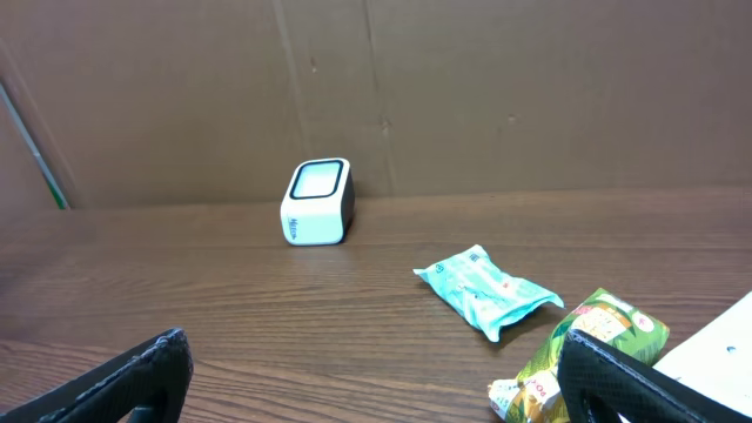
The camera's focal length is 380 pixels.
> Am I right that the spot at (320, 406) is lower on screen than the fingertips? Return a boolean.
True
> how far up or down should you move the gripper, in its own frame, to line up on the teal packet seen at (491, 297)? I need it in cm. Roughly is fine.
Down 15cm
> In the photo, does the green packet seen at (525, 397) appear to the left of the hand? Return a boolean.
False
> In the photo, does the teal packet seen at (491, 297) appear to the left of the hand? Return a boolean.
False
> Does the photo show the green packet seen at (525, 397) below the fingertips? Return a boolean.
True
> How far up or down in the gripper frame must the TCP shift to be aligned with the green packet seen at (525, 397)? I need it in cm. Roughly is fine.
Down 13cm
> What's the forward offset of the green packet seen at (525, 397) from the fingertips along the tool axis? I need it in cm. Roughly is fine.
9cm
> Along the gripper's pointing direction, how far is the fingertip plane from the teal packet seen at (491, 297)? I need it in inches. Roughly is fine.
8in
